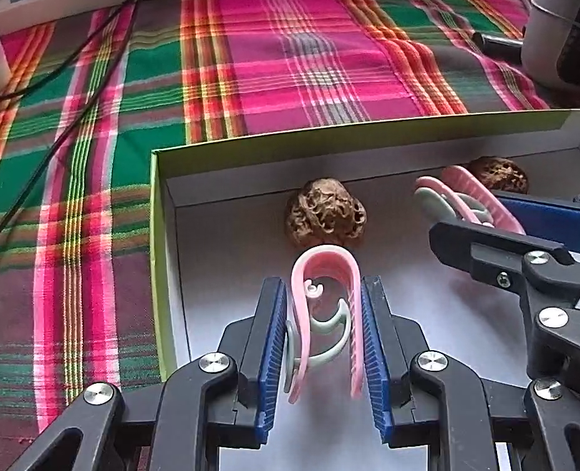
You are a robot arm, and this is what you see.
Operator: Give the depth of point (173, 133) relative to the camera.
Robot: roughly 7.0in
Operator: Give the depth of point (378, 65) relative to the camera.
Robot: roughly 8.4in
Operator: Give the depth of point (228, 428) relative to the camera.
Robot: roughly 2.8in
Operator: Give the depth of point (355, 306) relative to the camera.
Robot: roughly 4.4in
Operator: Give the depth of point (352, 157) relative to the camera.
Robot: roughly 5.9in
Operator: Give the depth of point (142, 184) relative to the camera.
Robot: roughly 6.3in
